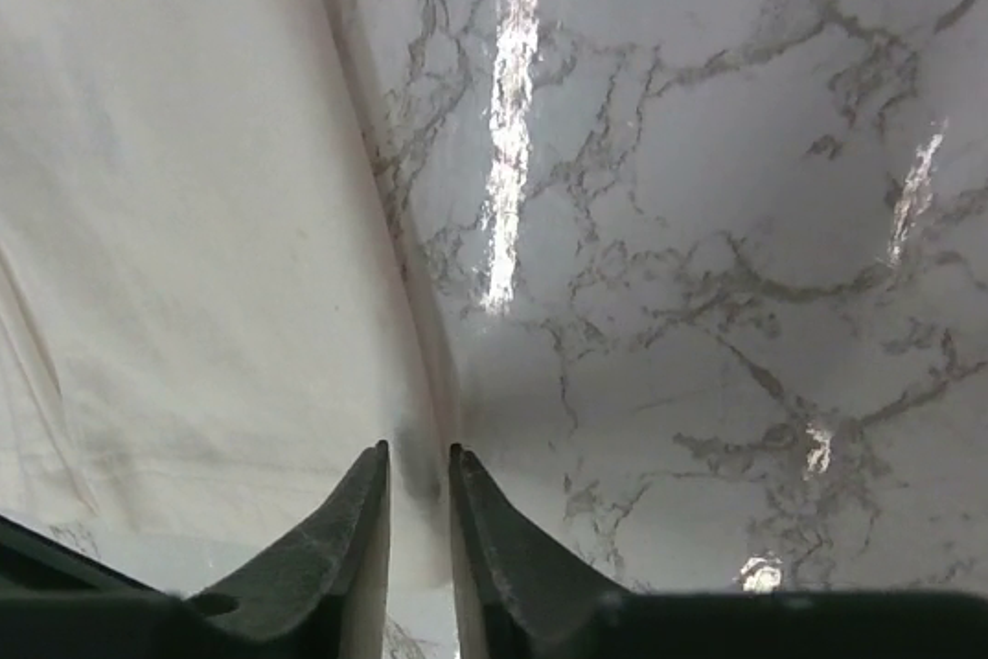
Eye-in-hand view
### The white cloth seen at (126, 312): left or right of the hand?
Left.

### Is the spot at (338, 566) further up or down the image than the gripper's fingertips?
Down.

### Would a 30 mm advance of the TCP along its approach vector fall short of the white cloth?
Yes.

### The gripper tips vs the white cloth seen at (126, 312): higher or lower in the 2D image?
Lower.

